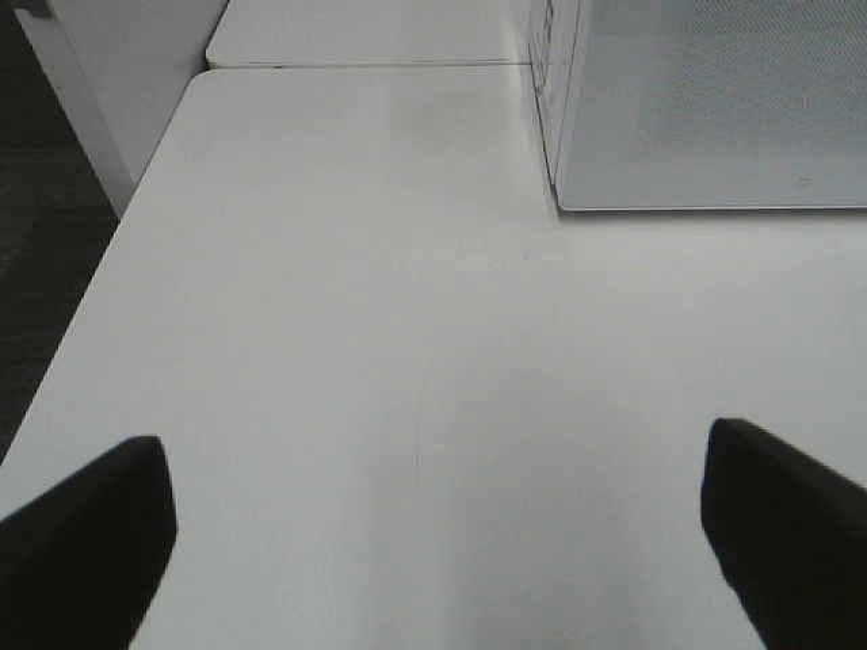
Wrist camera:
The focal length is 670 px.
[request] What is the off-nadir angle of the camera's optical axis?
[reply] 41 deg
